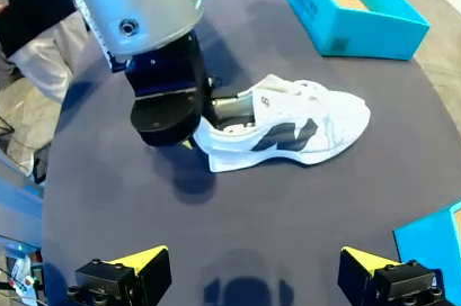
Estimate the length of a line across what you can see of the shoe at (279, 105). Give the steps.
Actual size: about 12.3 cm
Opposite edges: (277, 77), (284, 159)
Size in the image = sqrt((284 - 277)^2 + (159 - 77)^2) = 82 px
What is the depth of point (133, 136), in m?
0.40
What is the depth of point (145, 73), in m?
0.19
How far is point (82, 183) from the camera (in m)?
0.35
